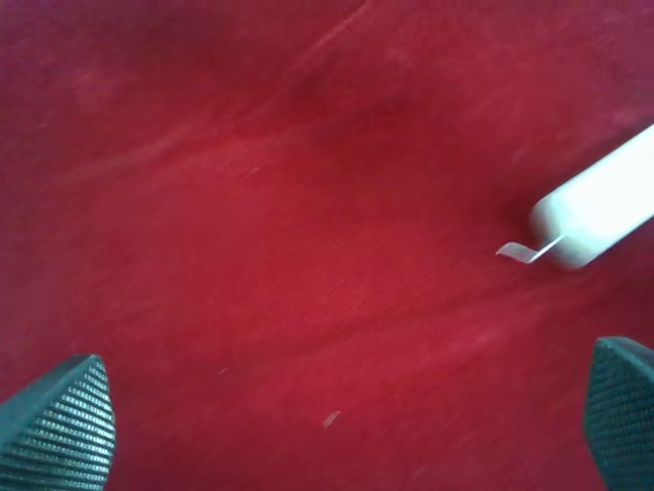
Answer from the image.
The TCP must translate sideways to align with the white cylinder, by 174 millimeters to the right.
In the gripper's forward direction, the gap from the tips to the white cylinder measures 277 millimeters.
